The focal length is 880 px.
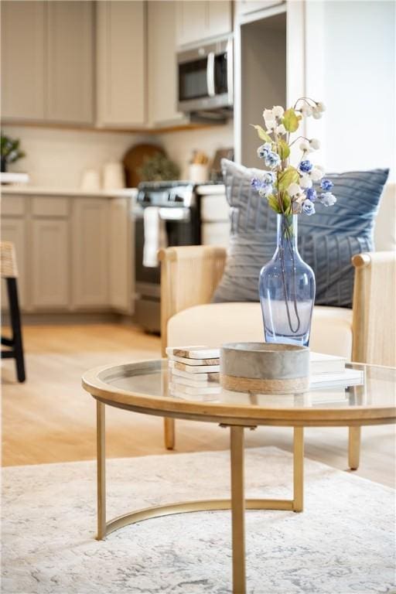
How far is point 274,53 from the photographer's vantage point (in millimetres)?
5121

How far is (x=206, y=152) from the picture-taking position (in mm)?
6320

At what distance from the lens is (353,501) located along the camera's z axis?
2100mm

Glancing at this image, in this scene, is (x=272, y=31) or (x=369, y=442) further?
(x=272, y=31)

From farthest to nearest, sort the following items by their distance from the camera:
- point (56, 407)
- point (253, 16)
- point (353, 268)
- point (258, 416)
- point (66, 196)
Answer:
point (66, 196) > point (253, 16) > point (56, 407) > point (353, 268) > point (258, 416)

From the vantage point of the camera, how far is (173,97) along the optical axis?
6223 millimetres

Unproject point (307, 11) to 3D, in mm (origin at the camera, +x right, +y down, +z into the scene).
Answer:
(545, -1420, 4410)

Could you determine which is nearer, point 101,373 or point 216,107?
point 101,373

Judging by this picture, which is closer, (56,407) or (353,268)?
(353,268)

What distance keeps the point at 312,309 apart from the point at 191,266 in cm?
99

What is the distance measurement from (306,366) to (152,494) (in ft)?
2.58

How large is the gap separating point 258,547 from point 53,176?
5.36 metres

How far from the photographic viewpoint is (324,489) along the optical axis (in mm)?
2209

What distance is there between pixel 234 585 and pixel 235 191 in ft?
5.62

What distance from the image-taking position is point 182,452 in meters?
2.62

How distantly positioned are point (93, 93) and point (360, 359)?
4.75m

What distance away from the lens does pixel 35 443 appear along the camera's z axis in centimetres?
273

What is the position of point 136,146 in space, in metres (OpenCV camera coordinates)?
(-0.48, -1.18, 6.93)

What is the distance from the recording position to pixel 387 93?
4535 millimetres

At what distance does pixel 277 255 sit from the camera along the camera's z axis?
1.92 meters

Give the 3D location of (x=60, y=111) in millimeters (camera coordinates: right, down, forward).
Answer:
(-1011, -1365, 6520)

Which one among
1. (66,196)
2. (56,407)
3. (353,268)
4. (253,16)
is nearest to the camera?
(353,268)

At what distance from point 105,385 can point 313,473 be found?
962 millimetres
